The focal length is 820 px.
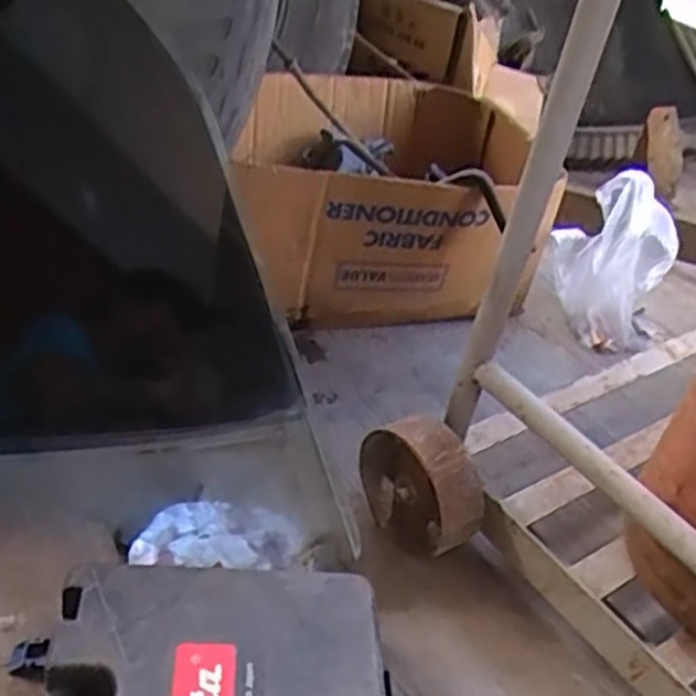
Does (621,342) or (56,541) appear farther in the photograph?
(621,342)

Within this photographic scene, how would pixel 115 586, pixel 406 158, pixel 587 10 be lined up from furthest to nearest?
pixel 406 158 > pixel 115 586 > pixel 587 10

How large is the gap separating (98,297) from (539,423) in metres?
0.882

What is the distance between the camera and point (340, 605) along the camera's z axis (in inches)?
27.17

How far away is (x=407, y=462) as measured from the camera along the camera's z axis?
810 mm

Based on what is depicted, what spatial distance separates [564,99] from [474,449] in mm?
388

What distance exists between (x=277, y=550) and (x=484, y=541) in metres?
0.214

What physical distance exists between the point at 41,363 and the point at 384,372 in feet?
1.829

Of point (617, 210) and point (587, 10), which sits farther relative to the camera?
point (617, 210)

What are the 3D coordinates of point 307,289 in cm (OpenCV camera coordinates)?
(-5.1, -7.3, 103.3)

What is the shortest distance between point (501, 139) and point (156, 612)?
0.832 metres

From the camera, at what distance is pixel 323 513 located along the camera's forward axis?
768mm

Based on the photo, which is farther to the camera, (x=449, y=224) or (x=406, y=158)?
(x=406, y=158)

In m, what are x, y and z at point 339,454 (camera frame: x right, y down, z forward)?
(-0.010, 0.123, 0.935)

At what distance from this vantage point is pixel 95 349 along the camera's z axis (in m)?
1.434

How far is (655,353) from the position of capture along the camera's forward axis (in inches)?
40.00

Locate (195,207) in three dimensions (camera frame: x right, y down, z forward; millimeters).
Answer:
(-222, -204, 1199)

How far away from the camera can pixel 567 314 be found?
45.28 inches

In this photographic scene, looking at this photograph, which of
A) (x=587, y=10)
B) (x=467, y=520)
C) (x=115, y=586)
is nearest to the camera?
(x=587, y=10)

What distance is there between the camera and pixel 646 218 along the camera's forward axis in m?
1.080

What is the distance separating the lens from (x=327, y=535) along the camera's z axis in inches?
30.08

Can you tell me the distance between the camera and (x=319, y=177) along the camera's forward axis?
92.4 centimetres

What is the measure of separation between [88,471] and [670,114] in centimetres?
114.6
